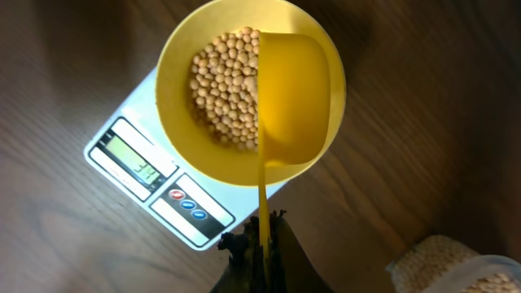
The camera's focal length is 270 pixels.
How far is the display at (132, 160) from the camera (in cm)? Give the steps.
Real span ≈ 5.2 cm
Endpoints: (110, 141), (154, 180)
Span in the image = √((154 - 110)² + (180 - 141)²) = 59 px
Depth = focal length · real span / span in the image = 270 · 5.2 / 59 = 23.8 cm
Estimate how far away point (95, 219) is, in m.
0.273
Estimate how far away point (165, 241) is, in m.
0.283
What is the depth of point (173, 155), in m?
0.236
